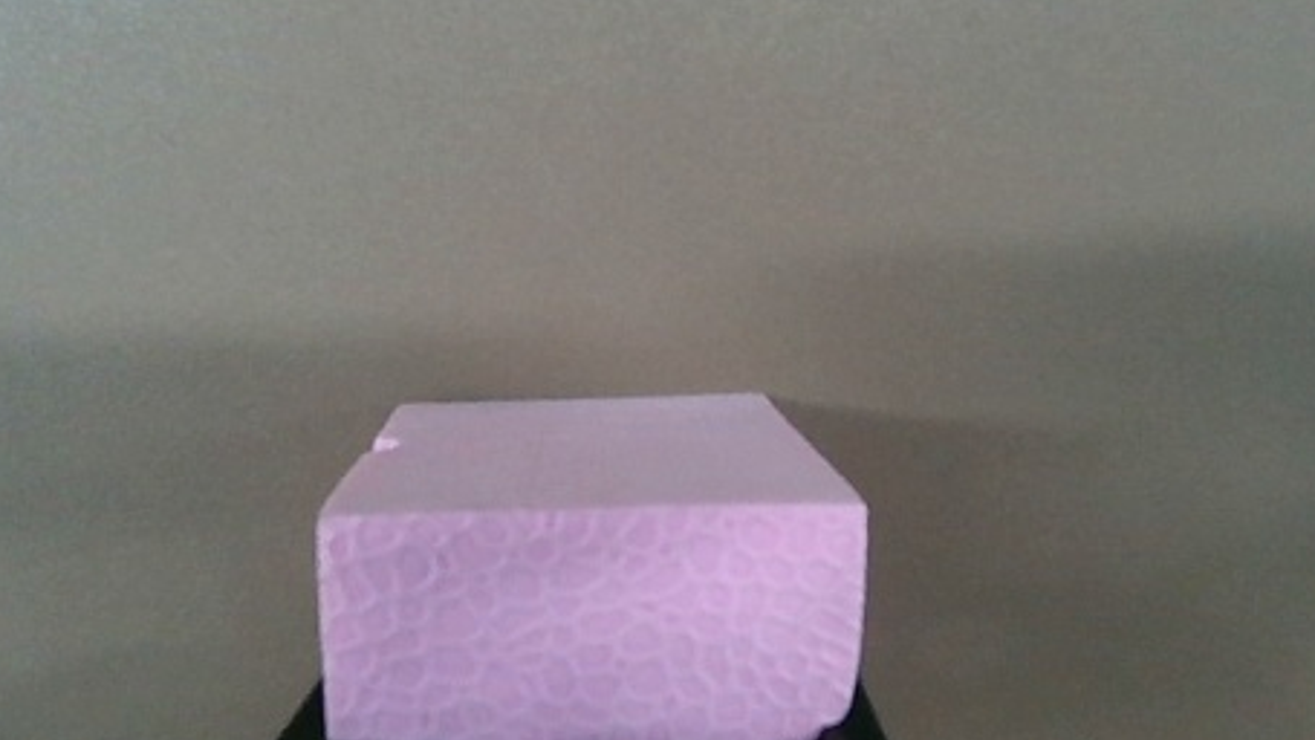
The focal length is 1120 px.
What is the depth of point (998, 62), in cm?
17.3
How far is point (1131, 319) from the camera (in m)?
0.181
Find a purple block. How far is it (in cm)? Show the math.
Location: (591, 608)
Edges: (328, 690), (851, 690)
Size in the image = 851 − 328 = 523 px
True size ≈ 6.0 cm
Distance from the camera = focal length × true size / size in the image = 1120 × 6.0 / 523 = 12.8 cm
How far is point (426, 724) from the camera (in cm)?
12.7
